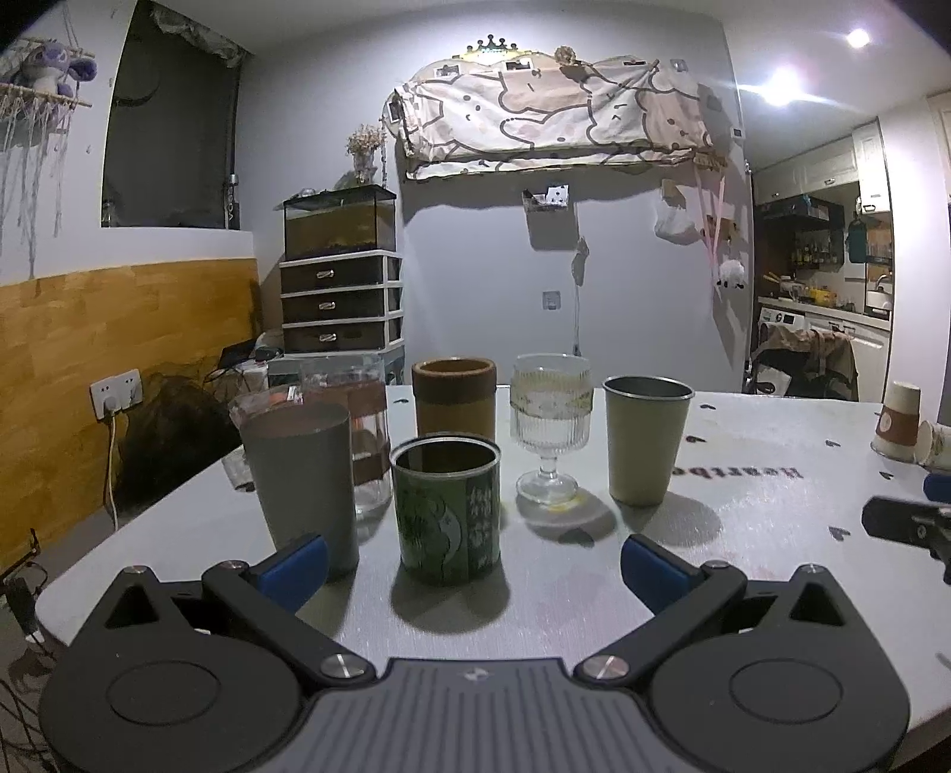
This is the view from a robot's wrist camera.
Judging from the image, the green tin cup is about 109 mm long.
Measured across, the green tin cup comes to 68 mm.
